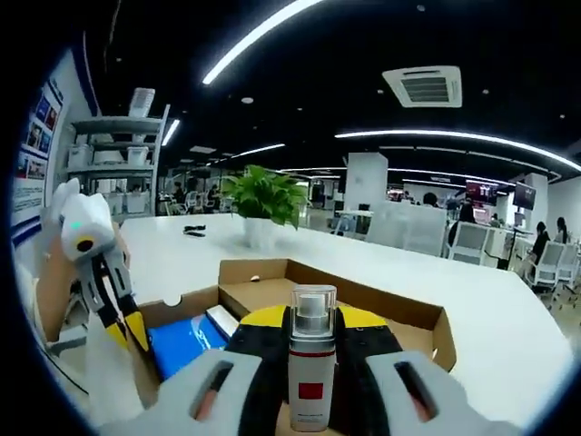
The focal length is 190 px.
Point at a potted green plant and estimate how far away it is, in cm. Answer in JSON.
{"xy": [259, 195], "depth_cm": 71.6}
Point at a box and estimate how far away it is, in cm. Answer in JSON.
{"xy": [372, 292], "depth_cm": 27.2}
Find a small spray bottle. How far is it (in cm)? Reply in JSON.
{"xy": [311, 381], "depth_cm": 8.9}
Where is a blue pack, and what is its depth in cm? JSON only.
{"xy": [186, 341], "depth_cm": 15.7}
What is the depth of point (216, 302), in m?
0.24
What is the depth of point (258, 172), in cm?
71.7
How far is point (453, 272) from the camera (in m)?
0.59
